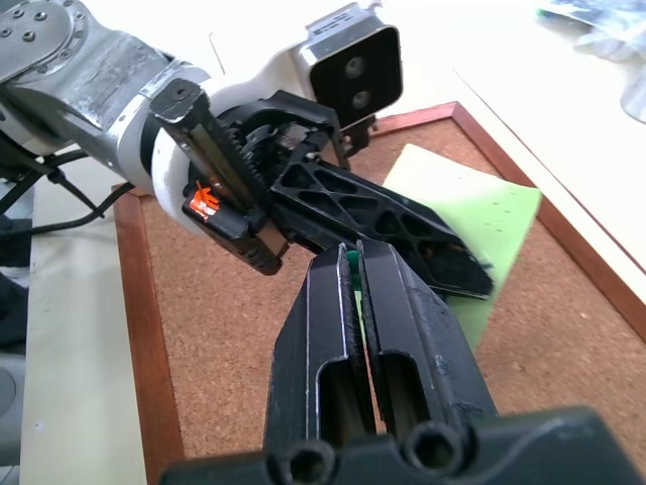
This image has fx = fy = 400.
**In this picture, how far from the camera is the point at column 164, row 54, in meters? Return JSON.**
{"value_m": 0.161}

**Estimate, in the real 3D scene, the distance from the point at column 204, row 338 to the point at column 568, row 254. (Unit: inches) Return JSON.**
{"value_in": 9.9}

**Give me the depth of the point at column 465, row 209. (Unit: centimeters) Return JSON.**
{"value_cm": 13.6}

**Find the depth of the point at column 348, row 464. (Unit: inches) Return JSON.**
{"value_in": 2.0}

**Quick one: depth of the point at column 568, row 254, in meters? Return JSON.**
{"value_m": 0.276}

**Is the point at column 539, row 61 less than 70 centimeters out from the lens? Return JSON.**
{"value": true}

